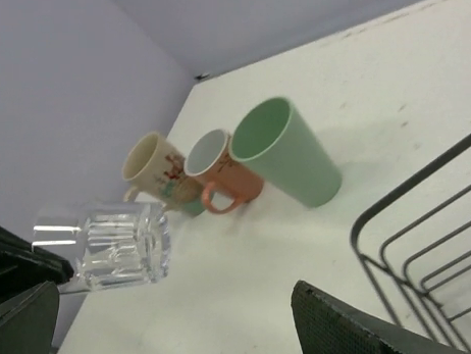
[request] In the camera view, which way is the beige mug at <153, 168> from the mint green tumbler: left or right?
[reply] left
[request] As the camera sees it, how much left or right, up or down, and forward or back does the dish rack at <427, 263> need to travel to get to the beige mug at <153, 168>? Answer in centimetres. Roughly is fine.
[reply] left: 27 centimeters, up: 13 centimeters, forward: 24 centimeters
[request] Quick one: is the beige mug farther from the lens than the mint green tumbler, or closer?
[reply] farther
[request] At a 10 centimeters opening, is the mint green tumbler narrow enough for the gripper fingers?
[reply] yes
